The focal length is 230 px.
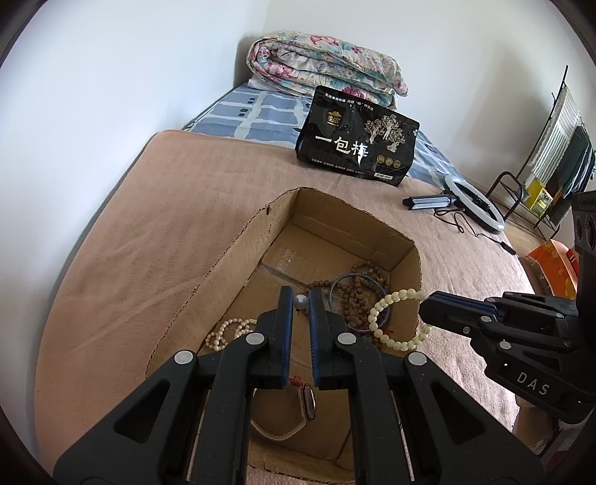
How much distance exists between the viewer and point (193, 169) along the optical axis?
13.35 inches

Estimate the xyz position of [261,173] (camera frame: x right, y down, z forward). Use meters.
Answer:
(-0.063, -0.104, 0.373)

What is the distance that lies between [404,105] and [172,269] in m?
1.694

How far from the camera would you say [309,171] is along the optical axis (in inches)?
16.31

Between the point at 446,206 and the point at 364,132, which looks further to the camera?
the point at 446,206

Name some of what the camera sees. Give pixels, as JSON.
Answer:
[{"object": "pale bracelet", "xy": [395, 302]}]

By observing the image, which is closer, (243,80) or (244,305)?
(244,305)

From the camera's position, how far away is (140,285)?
194 mm

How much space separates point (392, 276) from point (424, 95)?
5.291 feet

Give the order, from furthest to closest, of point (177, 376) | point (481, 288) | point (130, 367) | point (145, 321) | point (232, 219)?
point (481, 288), point (232, 219), point (145, 321), point (130, 367), point (177, 376)

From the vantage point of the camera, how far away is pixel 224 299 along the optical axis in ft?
0.637

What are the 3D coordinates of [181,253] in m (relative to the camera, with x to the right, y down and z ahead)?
(-0.133, 0.021, 0.235)

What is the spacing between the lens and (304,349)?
197 millimetres

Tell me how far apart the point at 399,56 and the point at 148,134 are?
152.4 centimetres

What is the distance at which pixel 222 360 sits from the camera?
2.58 inches

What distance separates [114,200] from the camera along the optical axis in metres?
0.253

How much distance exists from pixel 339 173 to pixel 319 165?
4.5cm

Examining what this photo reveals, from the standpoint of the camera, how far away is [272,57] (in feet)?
2.502
